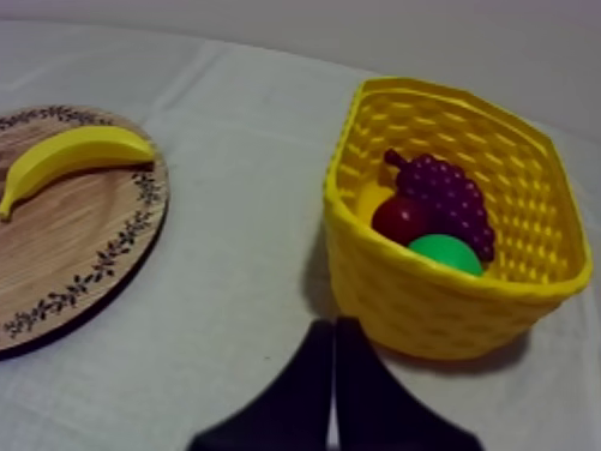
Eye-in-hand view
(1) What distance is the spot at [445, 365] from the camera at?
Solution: 30.6 cm
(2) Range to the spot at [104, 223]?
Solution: 34.8 cm
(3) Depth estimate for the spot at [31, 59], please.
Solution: 54.6 cm
